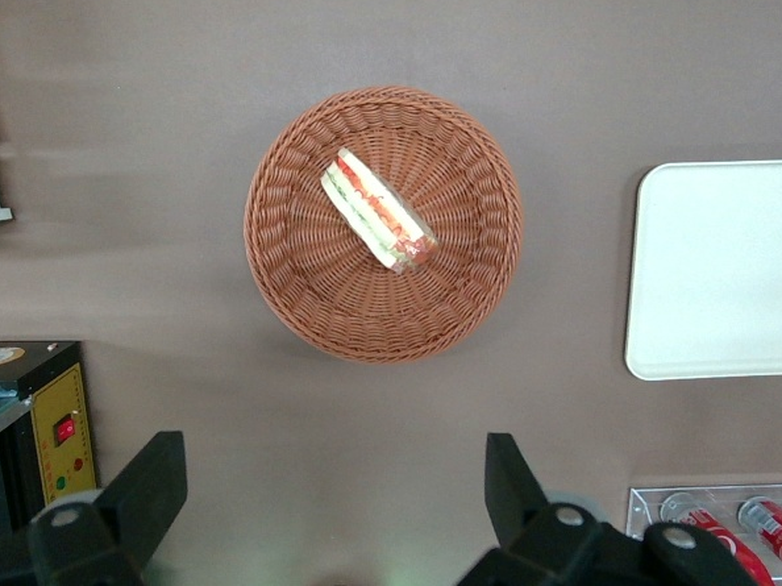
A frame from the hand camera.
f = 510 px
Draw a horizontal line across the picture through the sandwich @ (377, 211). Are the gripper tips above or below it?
Below
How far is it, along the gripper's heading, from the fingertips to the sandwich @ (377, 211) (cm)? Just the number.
33.5
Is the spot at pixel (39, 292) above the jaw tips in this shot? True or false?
True
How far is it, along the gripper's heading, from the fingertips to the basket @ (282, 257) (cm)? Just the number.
41.6
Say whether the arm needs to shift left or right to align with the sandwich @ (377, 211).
right
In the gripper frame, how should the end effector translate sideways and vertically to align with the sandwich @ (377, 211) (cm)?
1.4 to the right; 6.0 up
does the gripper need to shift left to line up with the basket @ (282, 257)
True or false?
True
